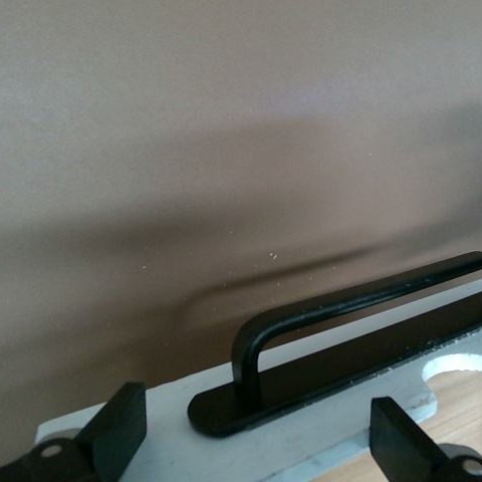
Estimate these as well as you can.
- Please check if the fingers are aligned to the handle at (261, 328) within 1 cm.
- No
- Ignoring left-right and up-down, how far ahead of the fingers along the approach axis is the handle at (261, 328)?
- Around 0.005 m
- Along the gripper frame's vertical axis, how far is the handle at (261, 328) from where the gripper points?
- Up 0.026 m
